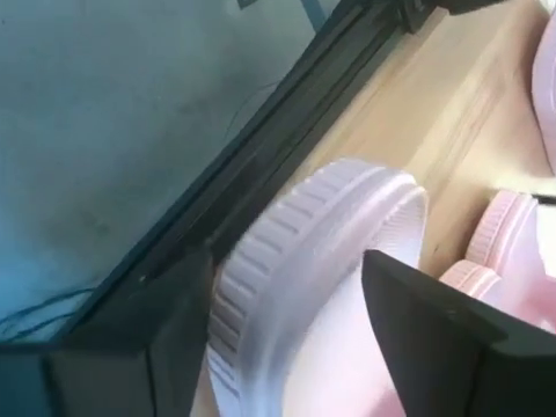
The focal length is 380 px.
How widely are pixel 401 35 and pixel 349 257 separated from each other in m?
0.135

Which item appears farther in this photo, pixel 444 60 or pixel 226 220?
pixel 444 60

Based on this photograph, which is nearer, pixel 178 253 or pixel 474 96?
pixel 178 253

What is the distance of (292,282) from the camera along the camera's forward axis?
0.287 ft

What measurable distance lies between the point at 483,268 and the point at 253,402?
0.205 metres

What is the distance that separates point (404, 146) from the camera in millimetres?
202

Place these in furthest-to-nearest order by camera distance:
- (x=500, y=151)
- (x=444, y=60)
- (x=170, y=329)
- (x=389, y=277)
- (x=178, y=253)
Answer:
(x=500, y=151)
(x=444, y=60)
(x=178, y=253)
(x=389, y=277)
(x=170, y=329)

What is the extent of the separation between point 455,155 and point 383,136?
84 mm

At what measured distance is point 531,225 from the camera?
0.282 metres

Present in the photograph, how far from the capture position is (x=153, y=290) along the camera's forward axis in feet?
0.238

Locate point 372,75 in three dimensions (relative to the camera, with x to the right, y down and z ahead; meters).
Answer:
(0.044, -0.062, 0.176)

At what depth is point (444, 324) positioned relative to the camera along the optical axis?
0.217 feet

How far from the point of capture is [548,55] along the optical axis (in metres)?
0.272

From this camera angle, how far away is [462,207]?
267mm

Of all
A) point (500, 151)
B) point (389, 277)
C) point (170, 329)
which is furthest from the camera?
point (500, 151)

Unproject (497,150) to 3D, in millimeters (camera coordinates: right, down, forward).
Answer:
(166, -44, 291)

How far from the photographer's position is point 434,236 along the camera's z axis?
0.246 m

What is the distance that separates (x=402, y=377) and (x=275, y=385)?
0.101ft

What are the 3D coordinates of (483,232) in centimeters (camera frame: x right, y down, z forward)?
(14.5, 1.7, 27.1)

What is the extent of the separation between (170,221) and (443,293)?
0.290 ft

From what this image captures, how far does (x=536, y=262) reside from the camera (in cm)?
31.5

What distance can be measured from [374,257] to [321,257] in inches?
0.57

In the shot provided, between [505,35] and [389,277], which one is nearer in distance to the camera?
[389,277]
